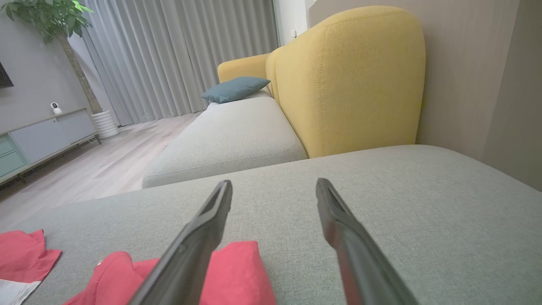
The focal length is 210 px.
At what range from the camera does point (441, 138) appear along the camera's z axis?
54.3 cm

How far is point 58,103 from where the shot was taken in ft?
8.36

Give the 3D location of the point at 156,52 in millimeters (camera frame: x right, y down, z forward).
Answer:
(-1828, -1863, 3272)

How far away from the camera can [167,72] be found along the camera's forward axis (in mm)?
3390

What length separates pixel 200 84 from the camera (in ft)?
11.57

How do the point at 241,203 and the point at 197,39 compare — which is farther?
the point at 197,39

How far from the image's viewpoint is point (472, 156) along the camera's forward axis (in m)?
0.47

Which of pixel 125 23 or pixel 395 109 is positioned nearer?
pixel 395 109

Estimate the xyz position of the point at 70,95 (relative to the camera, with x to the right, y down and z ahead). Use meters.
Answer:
(-2.745, -1.018, 2.738)

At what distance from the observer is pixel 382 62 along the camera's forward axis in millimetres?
502

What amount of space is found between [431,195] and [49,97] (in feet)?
12.36

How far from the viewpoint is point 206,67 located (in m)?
3.42

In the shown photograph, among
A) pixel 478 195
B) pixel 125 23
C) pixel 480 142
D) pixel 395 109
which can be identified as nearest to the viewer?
pixel 478 195

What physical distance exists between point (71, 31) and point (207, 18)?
1.76 metres

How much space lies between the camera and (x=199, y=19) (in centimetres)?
312.3

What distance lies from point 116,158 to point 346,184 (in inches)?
93.01

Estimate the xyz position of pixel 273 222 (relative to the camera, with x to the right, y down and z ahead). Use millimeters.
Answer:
(3, 76, 300)

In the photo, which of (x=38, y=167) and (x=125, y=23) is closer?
(x=38, y=167)

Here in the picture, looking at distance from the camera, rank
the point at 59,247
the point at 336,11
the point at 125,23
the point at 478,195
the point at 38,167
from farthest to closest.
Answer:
the point at 125,23 → the point at 38,167 → the point at 336,11 → the point at 59,247 → the point at 478,195

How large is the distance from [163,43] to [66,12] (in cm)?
118.0

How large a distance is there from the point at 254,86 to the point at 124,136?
2.34 meters

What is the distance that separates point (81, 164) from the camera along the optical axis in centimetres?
205.9

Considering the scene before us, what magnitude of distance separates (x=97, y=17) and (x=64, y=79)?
112.0cm
